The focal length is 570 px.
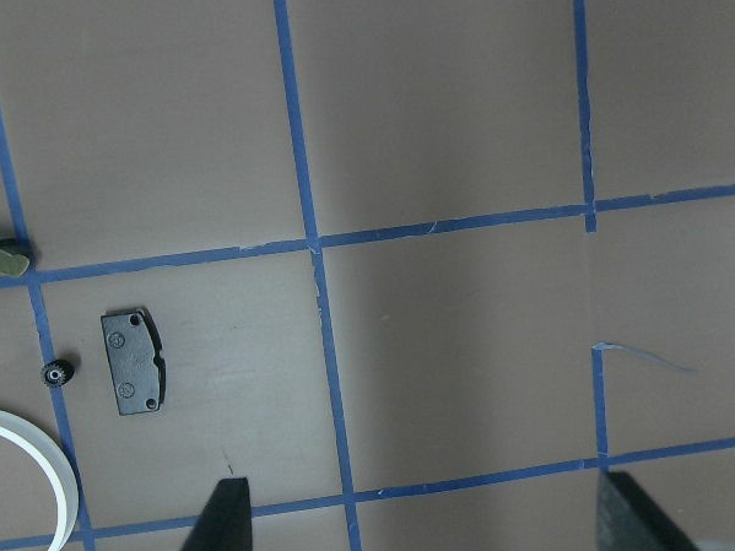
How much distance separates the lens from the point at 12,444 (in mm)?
501

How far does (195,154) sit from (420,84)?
0.194 meters

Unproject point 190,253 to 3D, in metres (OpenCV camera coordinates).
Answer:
(-0.150, -0.019, 0.485)

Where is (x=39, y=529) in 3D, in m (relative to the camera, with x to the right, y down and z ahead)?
(-0.296, 0.230, 0.513)

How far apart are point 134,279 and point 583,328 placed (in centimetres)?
39.5

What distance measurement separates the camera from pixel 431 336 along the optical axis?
504 mm

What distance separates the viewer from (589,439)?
52.4 cm

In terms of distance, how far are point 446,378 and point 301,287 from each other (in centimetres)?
15.3

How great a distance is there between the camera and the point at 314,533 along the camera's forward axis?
1.725 ft

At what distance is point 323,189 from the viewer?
482mm

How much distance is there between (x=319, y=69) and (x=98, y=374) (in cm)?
32.2

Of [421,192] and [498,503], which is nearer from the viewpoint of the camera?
[421,192]

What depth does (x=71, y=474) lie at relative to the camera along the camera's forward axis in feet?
1.646

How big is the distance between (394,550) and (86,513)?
11.15 inches

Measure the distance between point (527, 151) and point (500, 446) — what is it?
26.6cm

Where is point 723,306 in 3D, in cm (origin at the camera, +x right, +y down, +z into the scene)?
(32.4, 2.8, 51.2)

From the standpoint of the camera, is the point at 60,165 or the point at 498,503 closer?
the point at 60,165

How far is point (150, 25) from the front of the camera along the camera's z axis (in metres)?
0.458

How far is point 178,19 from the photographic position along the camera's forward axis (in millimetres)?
458

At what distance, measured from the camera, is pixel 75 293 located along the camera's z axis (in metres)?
0.485
